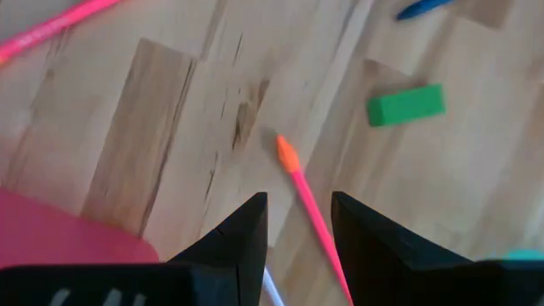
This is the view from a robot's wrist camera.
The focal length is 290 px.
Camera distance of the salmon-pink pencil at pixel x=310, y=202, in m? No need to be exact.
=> I'd say 0.19 meters.
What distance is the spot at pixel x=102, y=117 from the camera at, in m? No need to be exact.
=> Somewhere near 0.19 meters.
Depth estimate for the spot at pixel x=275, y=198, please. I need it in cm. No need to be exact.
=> Estimated at 20 centimeters.
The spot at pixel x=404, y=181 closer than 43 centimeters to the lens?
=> Yep
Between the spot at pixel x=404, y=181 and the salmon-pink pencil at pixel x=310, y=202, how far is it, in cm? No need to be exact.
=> Close to 7 centimeters.
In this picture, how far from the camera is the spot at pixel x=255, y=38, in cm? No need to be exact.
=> The depth is 19 centimeters.
